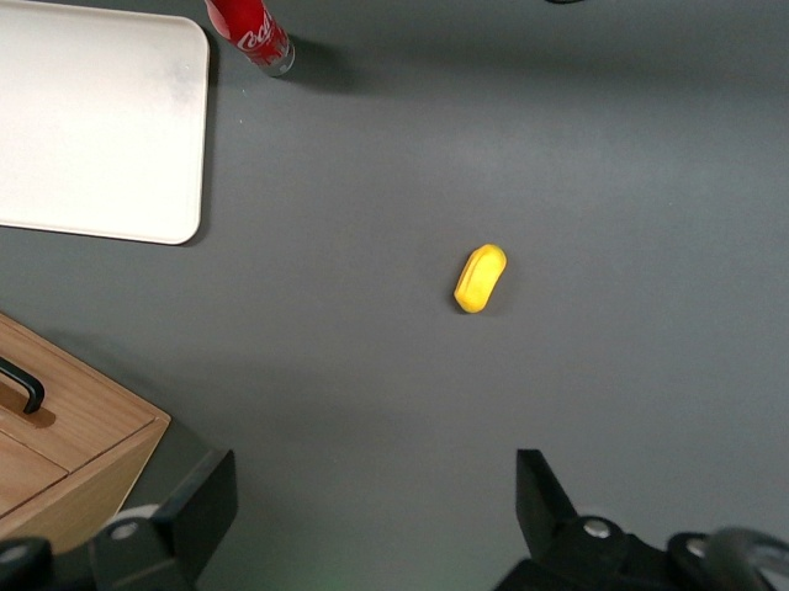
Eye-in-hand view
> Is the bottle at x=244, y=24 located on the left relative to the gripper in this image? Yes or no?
yes
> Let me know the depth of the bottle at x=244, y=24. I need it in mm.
444
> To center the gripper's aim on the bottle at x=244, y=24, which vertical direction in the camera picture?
up
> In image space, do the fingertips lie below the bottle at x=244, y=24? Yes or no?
yes
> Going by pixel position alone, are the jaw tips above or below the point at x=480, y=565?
above
